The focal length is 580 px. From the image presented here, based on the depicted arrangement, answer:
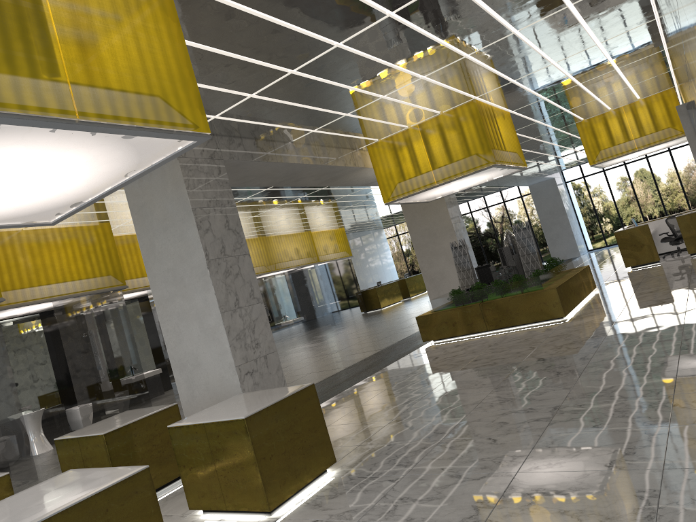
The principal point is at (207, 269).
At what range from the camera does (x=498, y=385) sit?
9589 mm

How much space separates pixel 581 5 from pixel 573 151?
2476 centimetres

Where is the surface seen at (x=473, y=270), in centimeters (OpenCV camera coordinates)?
(814, 3, 1772)

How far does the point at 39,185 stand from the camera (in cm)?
619

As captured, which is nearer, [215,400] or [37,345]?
[215,400]

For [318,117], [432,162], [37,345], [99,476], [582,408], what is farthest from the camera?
[37,345]

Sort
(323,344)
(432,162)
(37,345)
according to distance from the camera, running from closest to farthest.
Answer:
1. (432,162)
2. (37,345)
3. (323,344)

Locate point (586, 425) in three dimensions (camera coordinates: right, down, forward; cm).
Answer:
(434, 178, 663)

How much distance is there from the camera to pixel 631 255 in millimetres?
21565

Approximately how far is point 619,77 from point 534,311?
7754 mm

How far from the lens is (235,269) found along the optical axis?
11190 millimetres

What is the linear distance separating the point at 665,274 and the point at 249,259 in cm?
1435

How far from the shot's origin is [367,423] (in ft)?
31.0

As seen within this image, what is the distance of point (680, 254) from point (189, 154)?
21614mm

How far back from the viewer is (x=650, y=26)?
41.2ft

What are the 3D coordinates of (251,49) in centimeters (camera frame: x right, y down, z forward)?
(66, -319, 841)

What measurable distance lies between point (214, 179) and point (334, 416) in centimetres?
504

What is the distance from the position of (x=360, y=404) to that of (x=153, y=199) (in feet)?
18.3

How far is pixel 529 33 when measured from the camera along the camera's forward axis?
35.8 ft

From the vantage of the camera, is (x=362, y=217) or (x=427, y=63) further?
(x=362, y=217)

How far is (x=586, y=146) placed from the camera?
73.1ft

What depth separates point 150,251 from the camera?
11.5m

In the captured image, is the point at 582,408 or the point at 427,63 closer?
the point at 582,408
